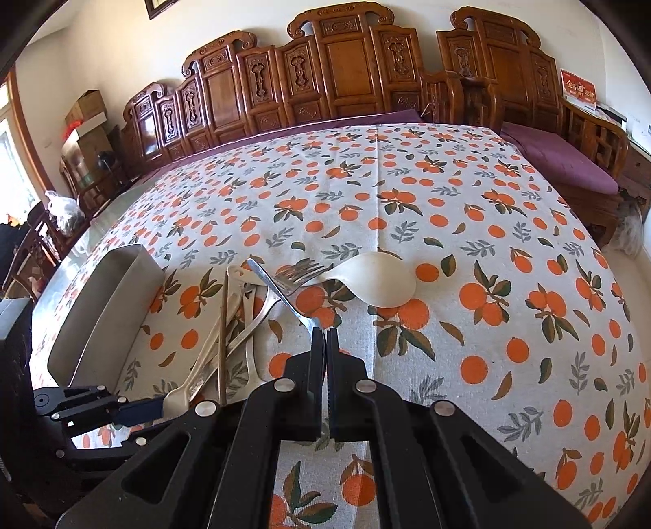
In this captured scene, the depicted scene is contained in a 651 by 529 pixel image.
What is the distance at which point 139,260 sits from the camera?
23.5 cm

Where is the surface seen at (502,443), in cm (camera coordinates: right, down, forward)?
(11.3, 10.7, 10.1)

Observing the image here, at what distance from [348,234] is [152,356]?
244 millimetres

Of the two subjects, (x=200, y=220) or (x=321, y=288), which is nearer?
(x=321, y=288)

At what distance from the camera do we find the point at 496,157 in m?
0.337

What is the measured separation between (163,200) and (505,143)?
80.0cm

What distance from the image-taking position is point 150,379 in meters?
0.183

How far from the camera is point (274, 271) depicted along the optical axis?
245 millimetres

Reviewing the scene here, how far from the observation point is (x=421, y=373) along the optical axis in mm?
151

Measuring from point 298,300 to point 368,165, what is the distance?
26.5 centimetres

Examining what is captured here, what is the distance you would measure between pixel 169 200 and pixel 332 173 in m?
0.393

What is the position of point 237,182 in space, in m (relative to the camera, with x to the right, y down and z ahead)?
(-0.163, -0.173, 0.428)

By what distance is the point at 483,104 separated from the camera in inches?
21.40

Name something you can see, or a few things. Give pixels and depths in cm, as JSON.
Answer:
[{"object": "white ladle spoon", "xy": [381, 285], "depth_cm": 18.6}, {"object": "metal fork", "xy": [303, 272], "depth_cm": 23.6}]

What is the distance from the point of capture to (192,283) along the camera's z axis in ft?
0.859

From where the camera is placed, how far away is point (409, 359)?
0.160m

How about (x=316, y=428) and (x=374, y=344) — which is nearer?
(x=316, y=428)

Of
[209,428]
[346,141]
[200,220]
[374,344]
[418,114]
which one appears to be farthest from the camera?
[418,114]
